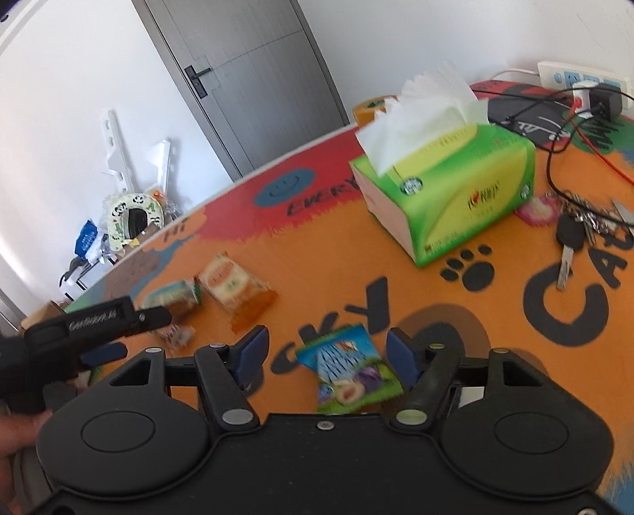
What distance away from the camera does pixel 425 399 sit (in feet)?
0.208

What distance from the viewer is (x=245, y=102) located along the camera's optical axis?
60.80 inches

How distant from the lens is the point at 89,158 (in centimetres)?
136.2

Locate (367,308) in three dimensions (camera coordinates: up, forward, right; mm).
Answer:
(-33, 205, 29)

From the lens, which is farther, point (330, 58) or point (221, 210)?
point (330, 58)

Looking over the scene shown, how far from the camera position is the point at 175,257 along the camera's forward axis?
386 millimetres

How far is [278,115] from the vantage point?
1.651 meters

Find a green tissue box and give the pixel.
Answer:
[444,186]

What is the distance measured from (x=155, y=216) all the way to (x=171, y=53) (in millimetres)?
973

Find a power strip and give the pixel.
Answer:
[582,75]

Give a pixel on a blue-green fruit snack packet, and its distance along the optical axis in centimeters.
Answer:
(347, 370), 15.4 centimeters

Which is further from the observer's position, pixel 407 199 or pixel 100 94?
pixel 100 94

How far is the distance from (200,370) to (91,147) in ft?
6.734

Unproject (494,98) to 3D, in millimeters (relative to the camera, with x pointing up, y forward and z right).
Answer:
(277, 388, 288)

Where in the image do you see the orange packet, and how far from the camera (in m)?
(234, 285), 0.242 m

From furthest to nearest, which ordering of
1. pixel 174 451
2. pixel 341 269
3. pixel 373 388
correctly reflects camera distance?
pixel 341 269 > pixel 373 388 > pixel 174 451

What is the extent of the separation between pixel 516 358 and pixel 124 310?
0.646 feet

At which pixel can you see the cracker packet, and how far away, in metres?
(174, 299), 0.259 metres

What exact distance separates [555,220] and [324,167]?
0.977 feet

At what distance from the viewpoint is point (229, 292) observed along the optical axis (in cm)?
23.8

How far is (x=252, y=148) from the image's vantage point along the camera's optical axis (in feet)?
5.656

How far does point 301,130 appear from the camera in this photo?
175.0 cm
